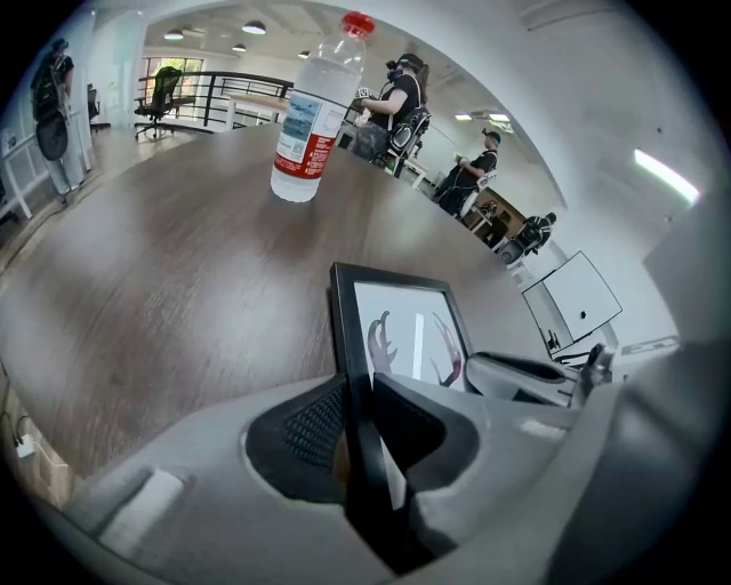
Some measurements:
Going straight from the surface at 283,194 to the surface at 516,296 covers 0.76 metres.
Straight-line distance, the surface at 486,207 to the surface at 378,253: 4.58 metres.
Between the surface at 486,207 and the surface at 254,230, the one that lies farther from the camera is the surface at 486,207.
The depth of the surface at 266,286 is 0.13 metres.
